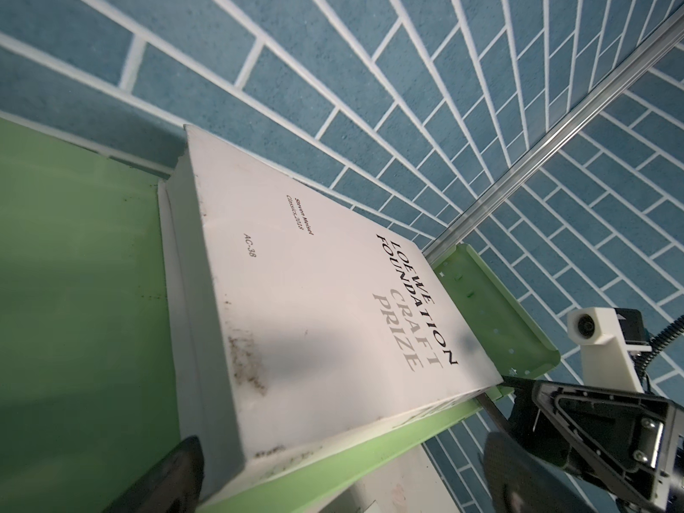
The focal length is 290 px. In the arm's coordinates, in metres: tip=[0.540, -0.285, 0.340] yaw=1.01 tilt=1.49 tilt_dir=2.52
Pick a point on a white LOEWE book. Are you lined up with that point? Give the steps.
White LOEWE book: at (326, 346)
Where the gripper would land, going straight down: (260, 505)
Gap right in the picture ≈ -0.001 m
Gap up in the picture ≈ 0.047 m
Picture right, in the arm's axes = (cos(yaw), sin(yaw)) = (cos(1.01), sin(1.01)) = (0.532, 0.847)
Picture up, in the arm's axes = (-sin(yaw), cos(yaw)) = (-0.847, 0.532)
Move = gap right · picture right + gap up · picture up = -0.001 · (0.532, 0.847) + 0.047 · (-0.847, 0.532) = (-0.040, 0.024) m
Goal = tip + move = (0.540, -0.285) + (-0.040, 0.024) = (0.500, -0.261) m
Length of the move = √((-0.040)² + 0.024²) = 0.047 m
Lined up (within 0.02 m)? 0.047 ≥ 0.02, so no
